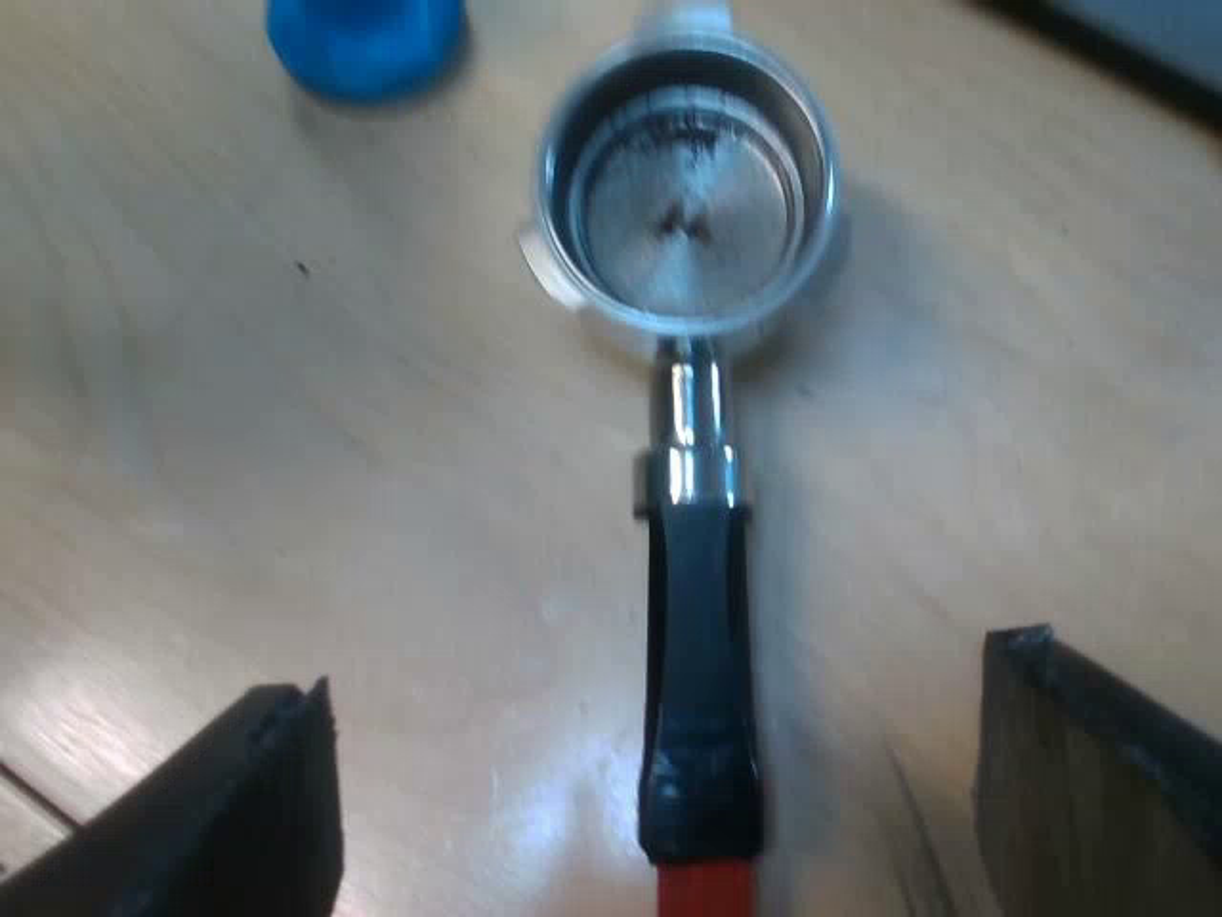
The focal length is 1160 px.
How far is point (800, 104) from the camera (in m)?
0.227
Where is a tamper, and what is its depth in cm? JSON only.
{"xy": [363, 41], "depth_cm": 29.0}
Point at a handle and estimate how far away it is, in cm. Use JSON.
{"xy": [697, 669], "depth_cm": 23.9}
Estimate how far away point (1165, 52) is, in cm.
26.7
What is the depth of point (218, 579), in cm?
27.9
